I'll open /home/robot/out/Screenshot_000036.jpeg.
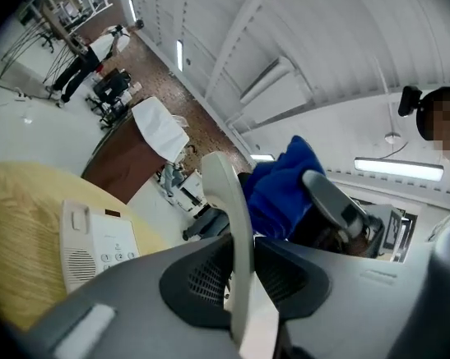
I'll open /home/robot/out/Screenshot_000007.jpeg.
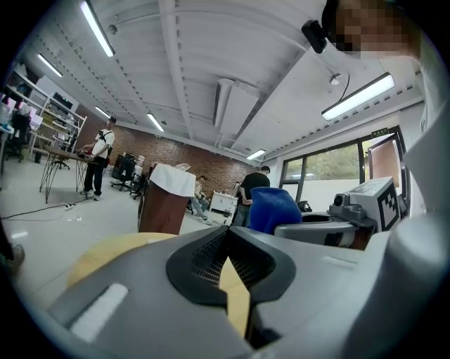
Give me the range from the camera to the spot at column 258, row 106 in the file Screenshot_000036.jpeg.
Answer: approximately 214 cm
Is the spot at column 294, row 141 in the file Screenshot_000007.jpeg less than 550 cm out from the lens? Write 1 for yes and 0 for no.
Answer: 1
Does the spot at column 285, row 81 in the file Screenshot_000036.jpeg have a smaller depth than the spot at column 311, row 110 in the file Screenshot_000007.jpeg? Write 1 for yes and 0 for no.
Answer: 1
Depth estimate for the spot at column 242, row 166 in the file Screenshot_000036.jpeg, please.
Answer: approximately 467 cm
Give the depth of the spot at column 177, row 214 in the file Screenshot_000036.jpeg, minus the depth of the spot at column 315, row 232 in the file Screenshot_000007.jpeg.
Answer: 218 cm
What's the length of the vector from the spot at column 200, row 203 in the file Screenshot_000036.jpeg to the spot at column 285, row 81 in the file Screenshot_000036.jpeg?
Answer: approximately 368 cm
